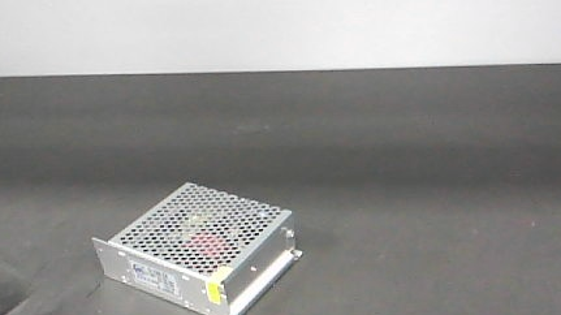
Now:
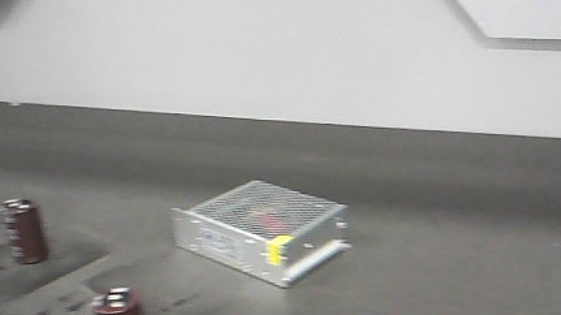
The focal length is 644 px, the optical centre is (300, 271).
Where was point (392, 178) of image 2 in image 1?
[344, 145]
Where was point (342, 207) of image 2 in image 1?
[290, 213]
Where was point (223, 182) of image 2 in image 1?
[153, 173]
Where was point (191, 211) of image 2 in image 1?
[116, 241]
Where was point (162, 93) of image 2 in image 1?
[74, 52]
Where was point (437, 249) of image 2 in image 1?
[401, 245]
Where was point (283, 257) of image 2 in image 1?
[224, 295]
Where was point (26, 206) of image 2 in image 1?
out of view
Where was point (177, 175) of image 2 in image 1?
[101, 167]
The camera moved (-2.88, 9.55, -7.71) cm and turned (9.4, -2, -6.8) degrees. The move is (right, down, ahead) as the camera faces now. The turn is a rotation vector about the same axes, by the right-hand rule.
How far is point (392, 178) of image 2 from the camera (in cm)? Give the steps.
In image 1: (344, 145)
Lens distortion: small
With the camera's turn undone = (344, 145) rotated by (-9.4, 2, 6.8) degrees = (374, 259)
Parallax in y = 259 − 178 = 81 px
Pixels from centre = 259 − 271 = -12 px
Depth = (focal length × move down − pixels from centre × move ahead) / parallax = (644 × 9.55 − (-12) × (-7.71)) / 81 = (6150.2 − 92.52) / 81 = 6057.68 / 81 = 74.8 cm
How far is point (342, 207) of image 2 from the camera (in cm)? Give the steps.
In image 1: (290, 213)
Lens distortion: small
With the camera's turn undone = (290, 213) rotated by (-9.4, 2, 6.8) degrees = (313, 319)
Parallax in y = 319 − 207 = 112 px
Pixels from centre = 319 − 271 = 48 px
Depth = (focal length × move down − pixels from centre × move ahead) / parallax = (644 × 9.55 − 48 × (-7.71)) / 112 = (6150.2 − (-370.08)) / 112 = 6520.28 / 112 = 58.2 cm
